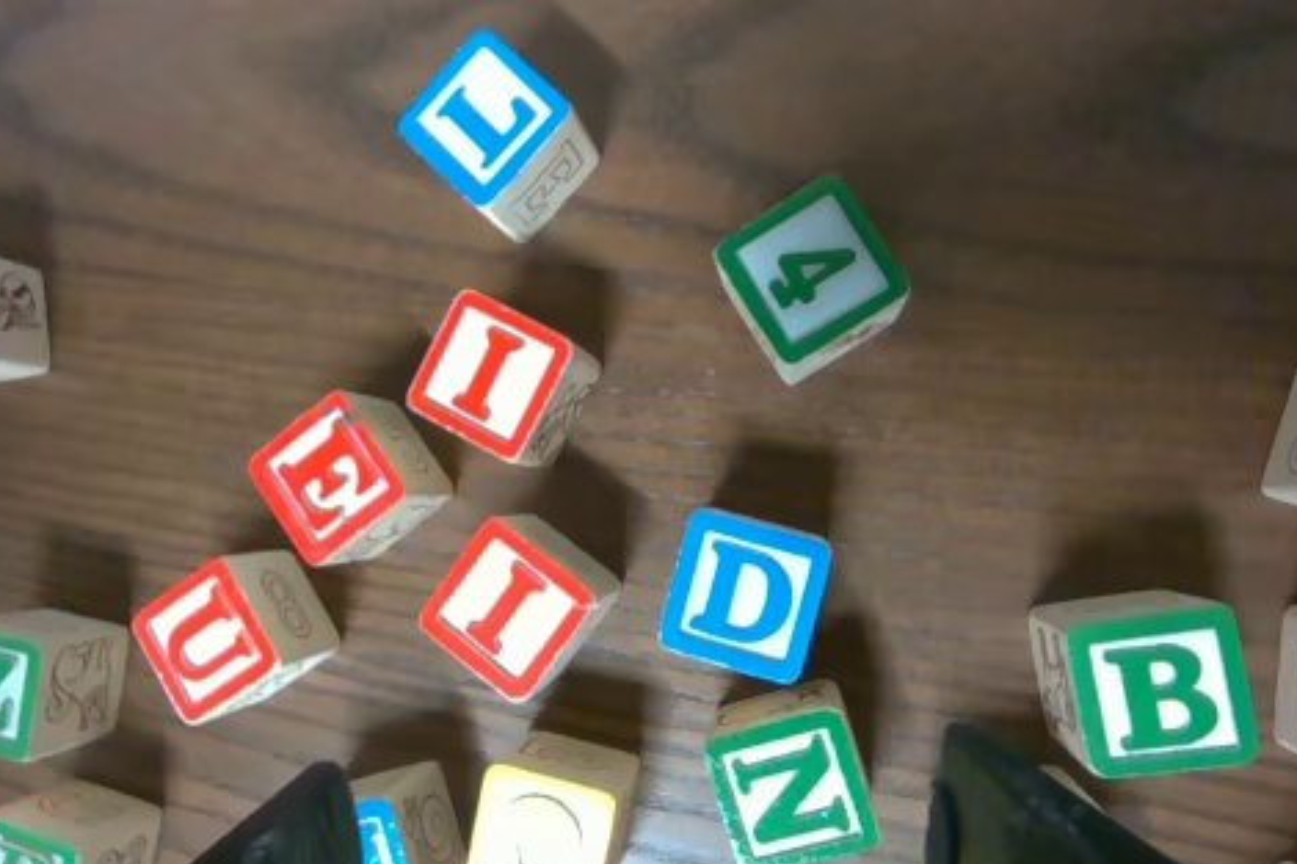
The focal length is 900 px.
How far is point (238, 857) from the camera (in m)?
0.073
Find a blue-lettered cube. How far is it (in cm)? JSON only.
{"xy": [495, 128], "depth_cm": 19.5}
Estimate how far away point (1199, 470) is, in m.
0.195
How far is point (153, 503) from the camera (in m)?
0.245
